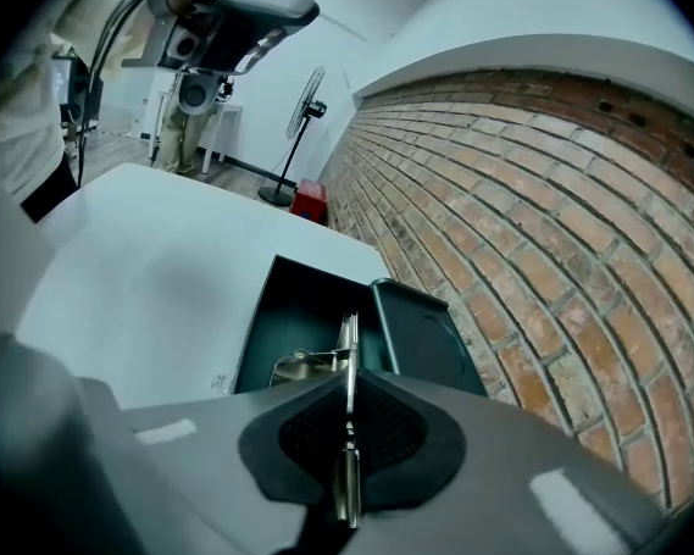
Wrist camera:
Give me the range from the camera to the surface at [477, 317]. Report lengths in meters. No need to be exact. Format: JSON
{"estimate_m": 0.31}
Give me the range from the camera to the surface at [409, 237]. Report lengths in meters. No need to be exact. Format: JSON
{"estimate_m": 0.54}
Give me the range from the camera to the raised lid seen at [425, 332]. Report lengths in meters. No need to be exact. Format: JSON
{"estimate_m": 0.20}
Give me the range from the camera to the surface at [270, 162]. Report lengths in meters. No need to be exact. Format: JSON
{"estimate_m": 2.09}
